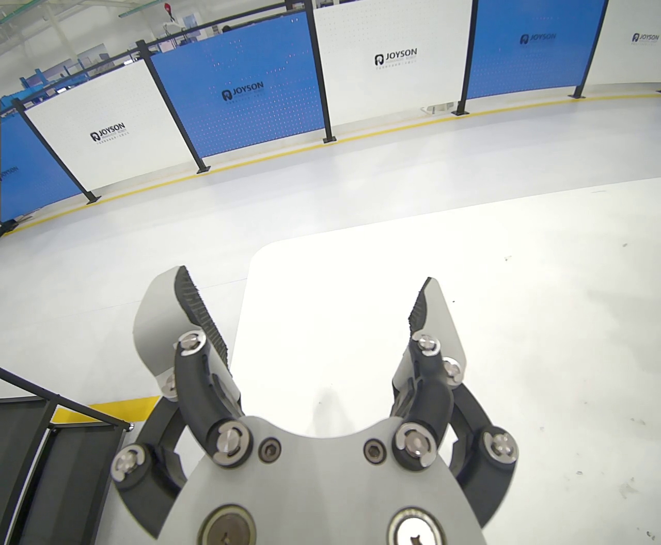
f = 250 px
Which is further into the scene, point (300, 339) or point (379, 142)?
point (379, 142)

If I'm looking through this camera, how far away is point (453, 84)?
231 cm

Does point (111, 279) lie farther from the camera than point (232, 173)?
no

